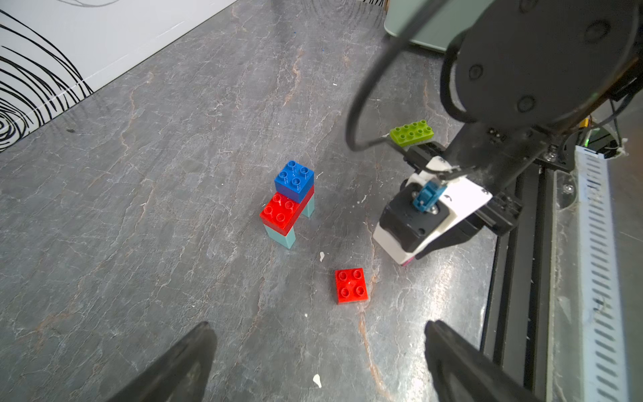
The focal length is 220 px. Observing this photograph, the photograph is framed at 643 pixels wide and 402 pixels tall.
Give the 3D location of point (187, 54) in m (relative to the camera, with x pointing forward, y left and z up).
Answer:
(0.483, 0.284, 0.299)

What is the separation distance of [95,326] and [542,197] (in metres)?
0.579

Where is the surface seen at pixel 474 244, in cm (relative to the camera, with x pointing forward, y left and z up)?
(28.8, -19.9, -5.0)

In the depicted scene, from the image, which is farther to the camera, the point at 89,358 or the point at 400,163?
the point at 400,163

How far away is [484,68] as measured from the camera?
0.111 metres

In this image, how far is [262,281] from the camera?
263mm

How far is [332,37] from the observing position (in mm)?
522

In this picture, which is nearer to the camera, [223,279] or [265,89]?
[223,279]

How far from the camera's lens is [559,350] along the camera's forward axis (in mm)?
229

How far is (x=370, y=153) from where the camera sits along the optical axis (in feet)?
1.170

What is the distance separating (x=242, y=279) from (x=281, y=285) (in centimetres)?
4.6

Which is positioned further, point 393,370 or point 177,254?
point 177,254

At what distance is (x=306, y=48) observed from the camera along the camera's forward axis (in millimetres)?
499

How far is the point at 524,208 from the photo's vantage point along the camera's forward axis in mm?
309

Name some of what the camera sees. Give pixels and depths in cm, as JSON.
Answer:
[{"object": "partly built giraffe", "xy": [287, 205], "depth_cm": 24.2}, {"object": "long lime brick", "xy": [412, 131], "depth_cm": 36.6}, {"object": "blue brick", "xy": [293, 180], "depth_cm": 23.3}]

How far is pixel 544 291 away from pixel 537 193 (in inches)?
5.31

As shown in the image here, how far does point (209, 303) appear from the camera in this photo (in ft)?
0.827

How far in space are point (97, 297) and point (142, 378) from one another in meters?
0.281
